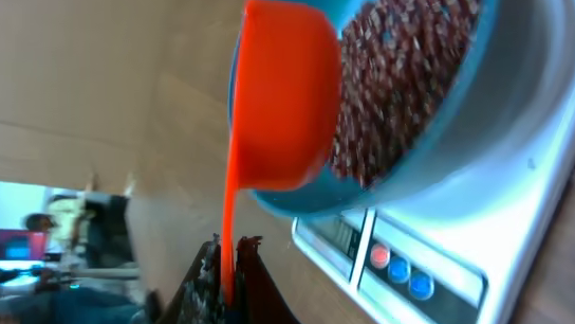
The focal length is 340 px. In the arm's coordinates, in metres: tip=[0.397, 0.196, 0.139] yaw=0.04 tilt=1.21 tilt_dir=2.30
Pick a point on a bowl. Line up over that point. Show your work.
Bowl: at (430, 158)
Where the gripper would land: (478, 266)
Gap right in the image ≈ 0.029 m, after correcting for the viewing angle (in raw pixels, the point is left of the landing spot)
Gap up in the image ≈ 0.032 m
Image right, in the arm's axes = (cos(yaw), sin(yaw)) = (cos(0.04), sin(0.04)) = (0.999, 0.040)
Image up, in the arm's axes = (-sin(yaw), cos(yaw)) = (-0.040, 0.999)
Move = gap right * image right + gap up * image up = 0.029 * (0.999, 0.040) + 0.032 * (-0.040, 0.999) = (0.028, 0.033) m
New position = tip + move = (0.397, 0.196) + (0.028, 0.033) = (0.425, 0.229) m
Length of the move = sqrt(0.028^2 + 0.033^2) = 0.043 m
Lined up to begin with (within 0.02 m)? 0.043 >= 0.02, so no
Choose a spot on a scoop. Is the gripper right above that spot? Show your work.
Scoop: at (288, 94)
Where the gripper would land: (478, 266)
Gap right in the image ≈ 0.025 m, after correcting for the viewing angle (in raw pixels, the point is left of the landing spot)
Gap up in the image ≈ 0.040 m
Image right, in the arm's axes = (cos(yaw), sin(yaw)) = (cos(0.04), sin(0.04)) = (0.999, 0.040)
Image up, in the arm's axes = (-sin(yaw), cos(yaw)) = (-0.040, 0.999)
Move = gap right * image right + gap up * image up = 0.025 * (0.999, 0.040) + 0.040 * (-0.040, 0.999) = (0.023, 0.041) m
New position = tip + move = (0.397, 0.196) + (0.023, 0.041) = (0.420, 0.237) m
Length of the move = sqrt(0.023^2 + 0.041^2) = 0.047 m
Lined up (within 0.02 m)? 0.047 >= 0.02, so no
